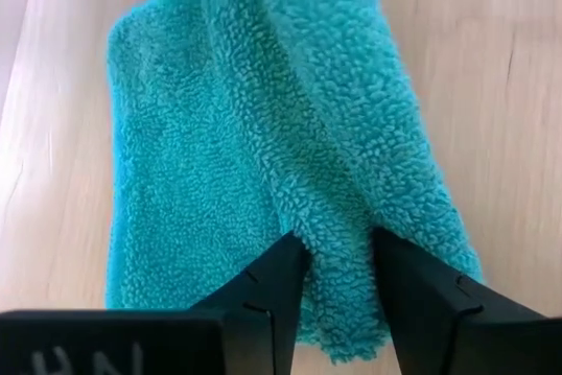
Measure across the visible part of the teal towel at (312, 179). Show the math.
Actual size ~ 10.7 cm
Edges: (114, 179), (442, 179)
Size in the image = 442 - 114 = 328 px
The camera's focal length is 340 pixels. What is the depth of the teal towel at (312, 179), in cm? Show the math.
Distance = focal length * actual size / size in the image = 340 * 10.7 / 328 = 11.1 cm
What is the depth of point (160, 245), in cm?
11.2
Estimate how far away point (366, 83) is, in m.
0.095
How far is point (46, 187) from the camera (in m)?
0.129
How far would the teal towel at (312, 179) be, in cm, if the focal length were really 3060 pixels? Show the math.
Distance = focal length * actual size / size in the image = 3060 * 10.7 / 328 = 99.8 cm
